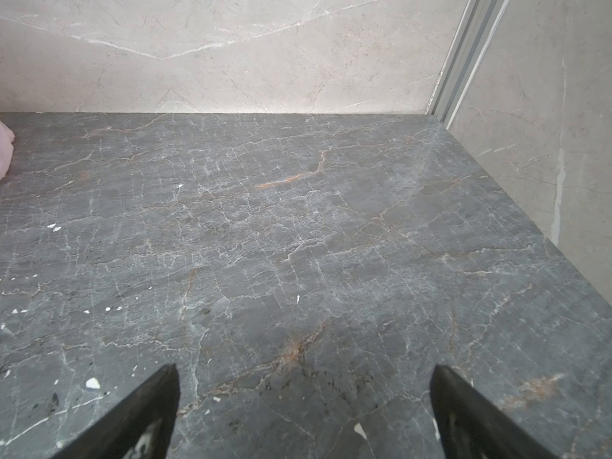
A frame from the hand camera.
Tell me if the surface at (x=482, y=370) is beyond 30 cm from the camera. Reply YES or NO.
NO
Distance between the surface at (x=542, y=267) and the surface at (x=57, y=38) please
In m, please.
around 0.607 m
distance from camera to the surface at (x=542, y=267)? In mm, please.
around 235 mm
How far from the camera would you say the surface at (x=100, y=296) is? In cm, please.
around 19.3 cm
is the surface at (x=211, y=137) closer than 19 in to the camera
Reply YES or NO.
YES
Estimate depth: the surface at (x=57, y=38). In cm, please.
around 33.3 cm
